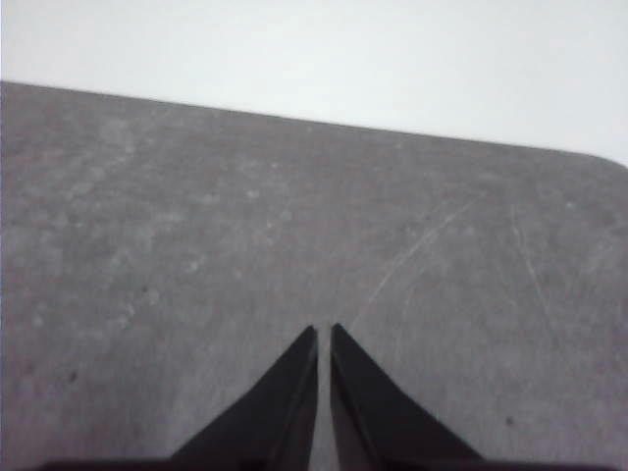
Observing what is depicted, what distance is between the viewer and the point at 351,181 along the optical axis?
53.0 cm

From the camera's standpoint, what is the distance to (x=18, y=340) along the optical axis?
0.862 ft

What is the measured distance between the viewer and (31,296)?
29.5cm

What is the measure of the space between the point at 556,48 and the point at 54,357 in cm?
72.1

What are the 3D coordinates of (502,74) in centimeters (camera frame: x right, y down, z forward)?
(27.2, -24.1, 66.8)

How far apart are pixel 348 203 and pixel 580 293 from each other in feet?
0.761

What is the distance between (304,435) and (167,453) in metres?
0.154

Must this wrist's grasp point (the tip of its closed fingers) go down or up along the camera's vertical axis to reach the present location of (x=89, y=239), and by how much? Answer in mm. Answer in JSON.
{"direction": "up", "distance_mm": 25}

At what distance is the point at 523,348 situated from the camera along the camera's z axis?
31.9 cm

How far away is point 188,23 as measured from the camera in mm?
628

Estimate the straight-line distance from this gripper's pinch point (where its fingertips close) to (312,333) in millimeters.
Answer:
9

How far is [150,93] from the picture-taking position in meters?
0.680

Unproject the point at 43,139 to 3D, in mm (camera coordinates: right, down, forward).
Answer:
(-319, -108, 509)

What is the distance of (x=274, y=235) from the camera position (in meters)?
0.402

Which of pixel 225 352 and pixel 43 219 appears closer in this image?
pixel 225 352

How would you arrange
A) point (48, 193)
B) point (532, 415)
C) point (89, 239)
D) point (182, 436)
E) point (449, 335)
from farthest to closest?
point (48, 193) → point (89, 239) → point (449, 335) → point (532, 415) → point (182, 436)

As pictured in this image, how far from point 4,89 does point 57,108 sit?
0.113m

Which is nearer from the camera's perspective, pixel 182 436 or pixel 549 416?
pixel 182 436

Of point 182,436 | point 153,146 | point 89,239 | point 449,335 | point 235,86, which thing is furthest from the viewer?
point 235,86

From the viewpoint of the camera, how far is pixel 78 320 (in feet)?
0.929

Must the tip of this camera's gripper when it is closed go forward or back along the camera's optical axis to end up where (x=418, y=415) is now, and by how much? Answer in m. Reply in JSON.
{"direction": "back", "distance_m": 0.046}

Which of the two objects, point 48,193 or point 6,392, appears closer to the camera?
point 6,392

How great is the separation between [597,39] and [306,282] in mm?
599

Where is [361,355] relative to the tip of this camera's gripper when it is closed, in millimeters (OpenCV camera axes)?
(8, -2, -22)

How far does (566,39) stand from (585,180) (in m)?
0.205

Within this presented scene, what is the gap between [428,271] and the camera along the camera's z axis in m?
0.387

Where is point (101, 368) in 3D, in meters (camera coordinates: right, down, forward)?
(-0.126, 0.077, 0.255)
